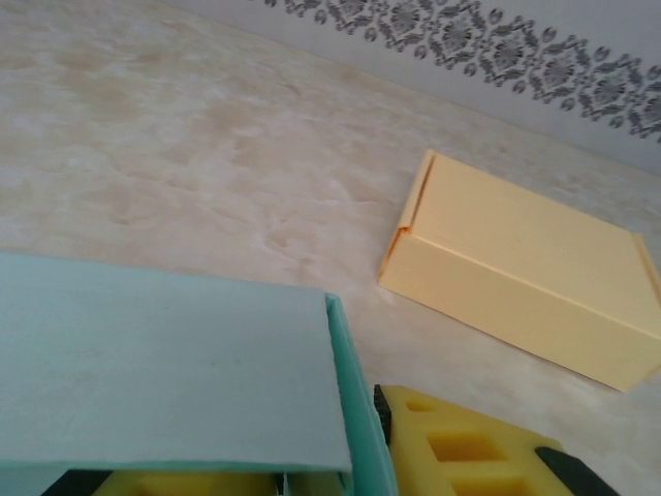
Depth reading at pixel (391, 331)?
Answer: Around 21.2 cm.
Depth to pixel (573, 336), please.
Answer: Around 20.9 cm.
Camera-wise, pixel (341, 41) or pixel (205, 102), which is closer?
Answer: Pixel (205, 102).
